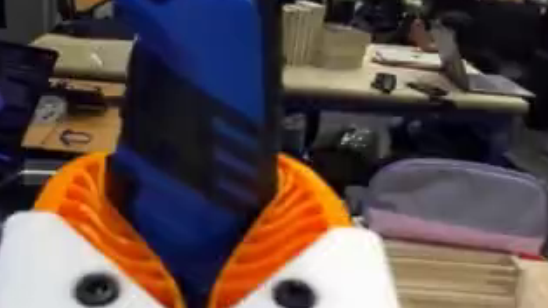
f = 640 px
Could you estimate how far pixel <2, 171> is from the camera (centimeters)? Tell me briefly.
The range from the camera to pixel <2, 171> is 89.9 centimeters.
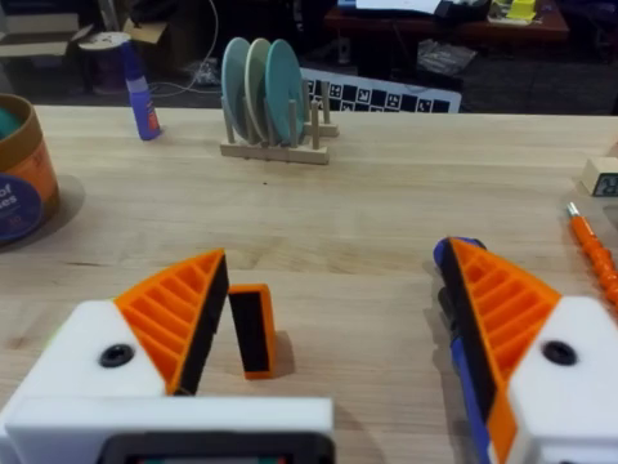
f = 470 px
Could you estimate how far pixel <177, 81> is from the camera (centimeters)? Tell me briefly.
The range from the camera to pixel <177, 81> is 308.3 centimeters.
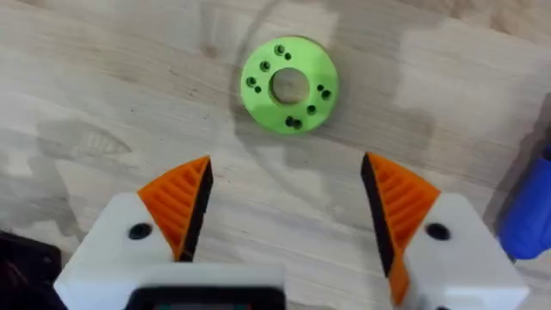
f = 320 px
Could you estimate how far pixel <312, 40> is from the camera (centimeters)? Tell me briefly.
The range from the camera to pixel <312, 40> is 28.6 centimeters.
